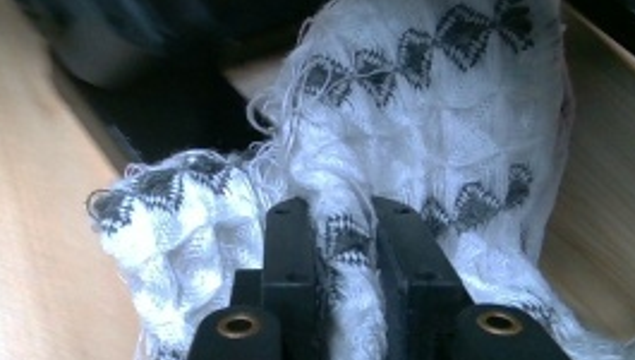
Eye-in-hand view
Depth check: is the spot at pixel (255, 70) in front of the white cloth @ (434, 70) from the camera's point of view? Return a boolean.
false
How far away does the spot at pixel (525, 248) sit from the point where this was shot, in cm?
about 12.3 centimetres
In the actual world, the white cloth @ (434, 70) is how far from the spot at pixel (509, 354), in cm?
about 7.5 centimetres
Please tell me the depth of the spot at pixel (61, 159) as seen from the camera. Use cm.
about 13.1 centimetres
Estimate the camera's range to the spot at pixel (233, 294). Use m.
about 0.083 metres
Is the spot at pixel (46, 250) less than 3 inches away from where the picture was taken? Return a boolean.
false
